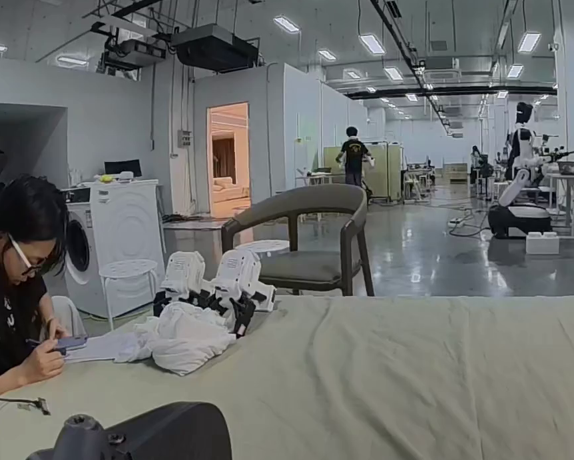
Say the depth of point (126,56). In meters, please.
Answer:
6.78 m.
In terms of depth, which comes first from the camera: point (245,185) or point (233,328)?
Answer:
Point (233,328).
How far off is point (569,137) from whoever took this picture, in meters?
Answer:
4.39 m.
